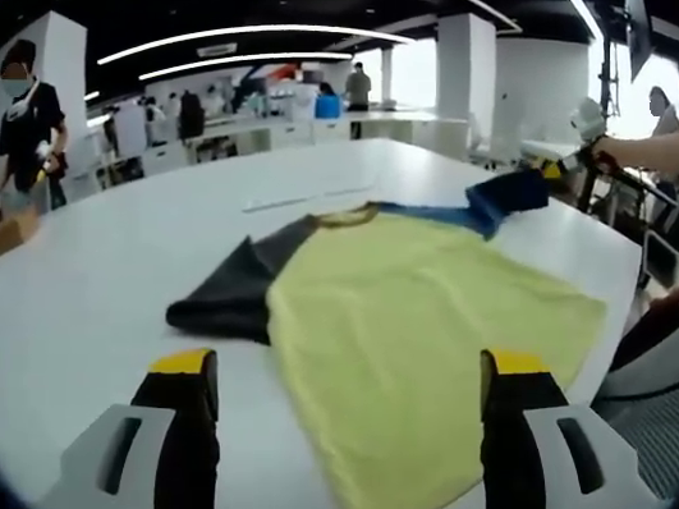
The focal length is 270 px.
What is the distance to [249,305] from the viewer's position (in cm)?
26.9

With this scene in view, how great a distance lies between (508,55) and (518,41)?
0.354 m

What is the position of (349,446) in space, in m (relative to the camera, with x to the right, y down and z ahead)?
(0.006, 0.137, 0.157)

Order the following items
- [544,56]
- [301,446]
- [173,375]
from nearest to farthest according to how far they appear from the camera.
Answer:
[173,375] < [301,446] < [544,56]

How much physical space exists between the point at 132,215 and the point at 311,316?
57.2 cm

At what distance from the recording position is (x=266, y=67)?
194.73 inches

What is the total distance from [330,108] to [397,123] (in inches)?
34.55

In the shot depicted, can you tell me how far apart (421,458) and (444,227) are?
34.2 centimetres

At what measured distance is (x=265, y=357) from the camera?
0.753 feet

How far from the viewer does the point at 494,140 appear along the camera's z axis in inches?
120.45

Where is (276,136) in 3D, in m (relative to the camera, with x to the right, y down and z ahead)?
(-0.567, -1.050, 2.223)

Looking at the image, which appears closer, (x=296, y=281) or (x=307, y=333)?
(x=307, y=333)

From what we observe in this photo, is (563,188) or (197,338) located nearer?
(197,338)

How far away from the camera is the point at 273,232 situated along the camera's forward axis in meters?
0.428

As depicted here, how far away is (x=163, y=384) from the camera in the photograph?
79 mm

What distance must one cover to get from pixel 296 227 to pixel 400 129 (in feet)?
9.494

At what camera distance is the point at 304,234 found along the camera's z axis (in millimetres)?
404

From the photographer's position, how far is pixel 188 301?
0.250 metres

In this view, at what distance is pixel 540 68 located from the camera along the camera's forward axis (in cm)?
253.9

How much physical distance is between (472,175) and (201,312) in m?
0.744

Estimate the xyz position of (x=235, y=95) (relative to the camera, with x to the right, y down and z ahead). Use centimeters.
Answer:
(-235.9, -352.5, 501.3)

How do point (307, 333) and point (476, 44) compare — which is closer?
point (307, 333)

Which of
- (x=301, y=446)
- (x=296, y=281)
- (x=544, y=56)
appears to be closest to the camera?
(x=301, y=446)
